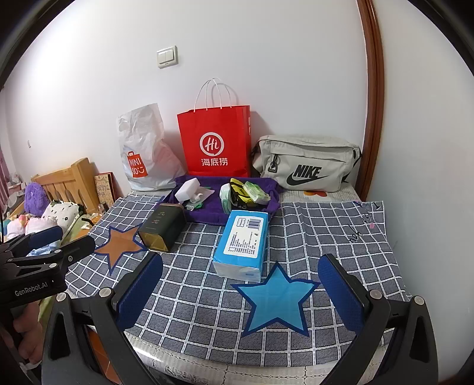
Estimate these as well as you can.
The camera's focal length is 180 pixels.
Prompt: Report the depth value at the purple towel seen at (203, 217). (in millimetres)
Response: 480

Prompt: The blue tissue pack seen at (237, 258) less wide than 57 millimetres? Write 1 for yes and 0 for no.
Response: 0

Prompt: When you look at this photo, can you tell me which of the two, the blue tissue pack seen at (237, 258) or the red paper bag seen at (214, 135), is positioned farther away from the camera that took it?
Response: red paper bag

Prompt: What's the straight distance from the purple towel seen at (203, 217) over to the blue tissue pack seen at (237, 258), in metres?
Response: 0.192

